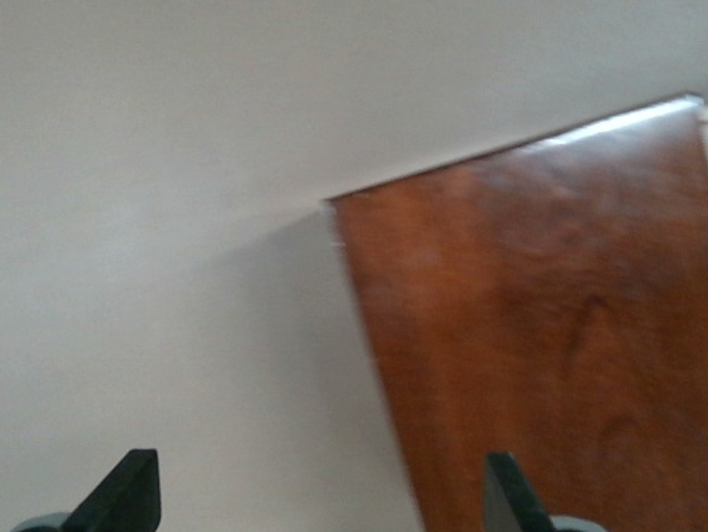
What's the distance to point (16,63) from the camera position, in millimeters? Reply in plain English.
The camera sees point (16,63) at a depth of 564 millimeters.

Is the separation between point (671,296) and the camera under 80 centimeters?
yes

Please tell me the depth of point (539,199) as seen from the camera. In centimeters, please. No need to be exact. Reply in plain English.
Seen from the camera, point (539,199) lies at a depth of 37 centimeters.

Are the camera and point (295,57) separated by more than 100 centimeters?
no

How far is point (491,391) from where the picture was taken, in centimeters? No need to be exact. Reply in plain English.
From where the picture was taken, point (491,391) is about 38 centimeters away.

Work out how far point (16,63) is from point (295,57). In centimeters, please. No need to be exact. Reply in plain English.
A string stretched from point (16,63) to point (295,57) would measure 29 centimeters.

